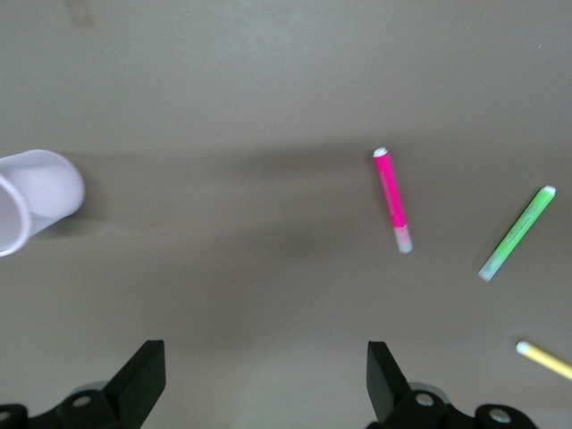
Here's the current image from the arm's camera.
From the fingertips, the distance to the lime-green pen at pixel <517, 232> comes to thirty-nine centimetres.
Getting the TCP in line with the pale pink cup at pixel <37, 196> takes twenty-three centimetres to the left and seven centimetres up.
Relative to the jaws, the side-to-side position of the pink marker at pixel <391, 197> is thirteen centimetres to the right.
To be aimed dead at the pink marker at pixel <391, 197>, I should move in my camera view up.
The approach-axis offset between the TCP and the pale pink cup at pixel <37, 196> is seventeen centimetres.
Seen from the camera, the pink marker at pixel <391, 197> lies at a depth of forty centimetres.
